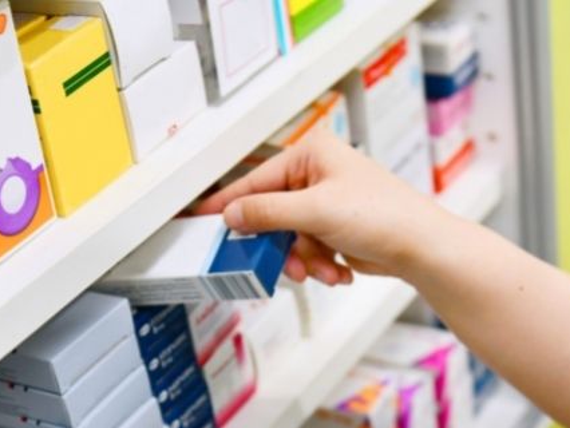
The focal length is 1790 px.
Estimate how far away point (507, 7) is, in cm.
131.2
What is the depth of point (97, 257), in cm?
93.6
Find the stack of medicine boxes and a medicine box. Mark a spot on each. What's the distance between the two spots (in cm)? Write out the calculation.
Stack of medicine boxes: pixel (87, 407), depth ≈ 98.5 cm
Medicine box: pixel (76, 107), depth ≈ 95.1 cm
Offset across the image ≈ 16.0 cm
Depth offset = 98.5 - 95.1 = 3.4 cm
Total distance = sqrt(offset across the image^2 + depth offset^2) = sqrt(16.0^2 + 3.4^2) = 16.4 cm
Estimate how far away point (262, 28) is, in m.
1.06
